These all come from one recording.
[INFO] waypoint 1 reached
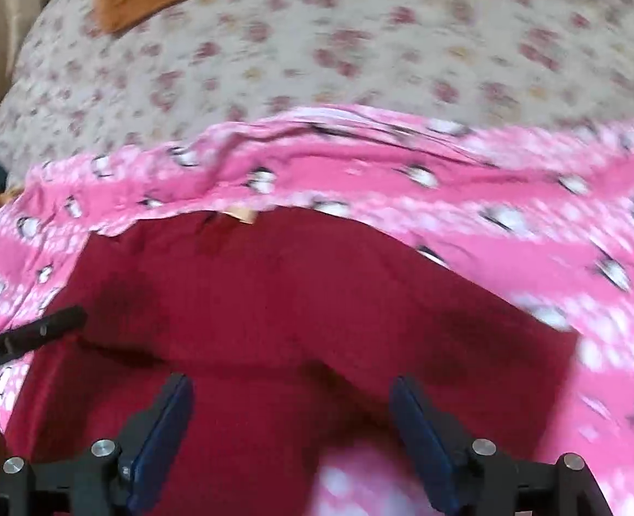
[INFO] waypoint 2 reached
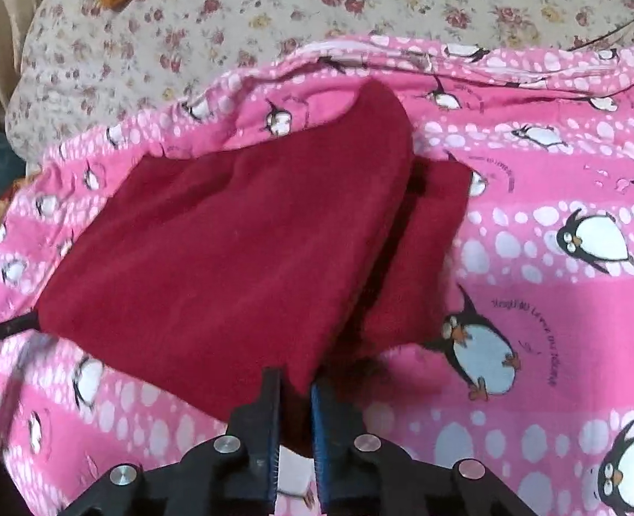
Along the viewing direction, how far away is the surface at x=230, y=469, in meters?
0.066
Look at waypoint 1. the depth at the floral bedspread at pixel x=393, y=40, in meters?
0.334
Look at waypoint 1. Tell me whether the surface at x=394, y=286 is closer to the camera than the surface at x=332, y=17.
yes
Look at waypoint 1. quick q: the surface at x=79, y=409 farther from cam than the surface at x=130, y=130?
no
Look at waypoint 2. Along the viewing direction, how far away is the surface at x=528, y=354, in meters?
0.135
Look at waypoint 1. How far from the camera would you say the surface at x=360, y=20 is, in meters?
0.332
